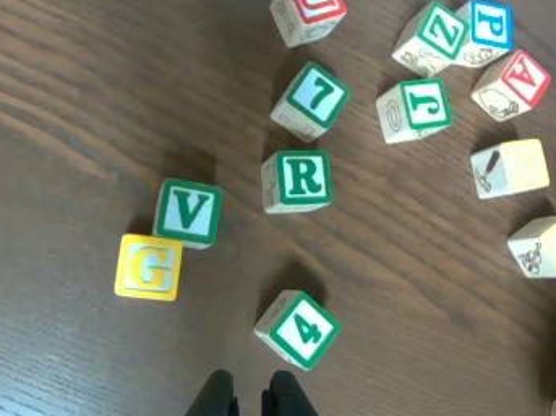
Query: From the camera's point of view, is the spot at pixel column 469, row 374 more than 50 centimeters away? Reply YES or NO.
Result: NO
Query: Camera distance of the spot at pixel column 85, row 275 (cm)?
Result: approx. 27.6 centimeters
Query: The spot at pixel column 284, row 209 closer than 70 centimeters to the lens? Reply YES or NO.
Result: YES
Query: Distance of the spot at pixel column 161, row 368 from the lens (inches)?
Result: approx. 11.1 inches
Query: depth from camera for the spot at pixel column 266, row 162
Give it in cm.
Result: approx. 30.2 centimeters
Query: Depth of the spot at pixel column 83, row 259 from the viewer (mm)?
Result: approx. 276 millimeters
